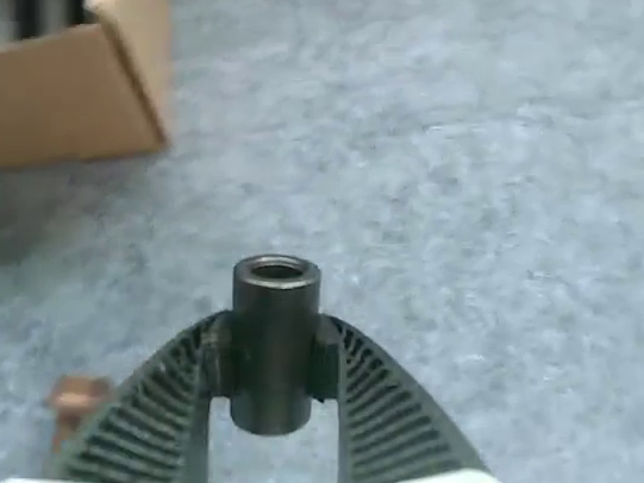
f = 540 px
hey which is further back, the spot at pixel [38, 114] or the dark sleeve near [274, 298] The spot at pixel [38, 114], it's more distant.
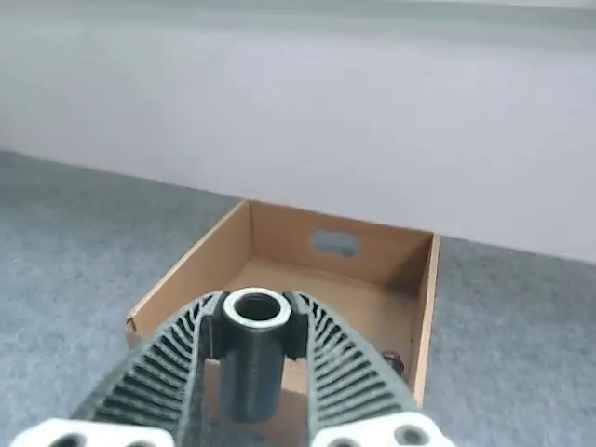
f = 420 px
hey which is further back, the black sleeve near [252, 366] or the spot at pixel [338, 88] The spot at pixel [338, 88], it's more distant.
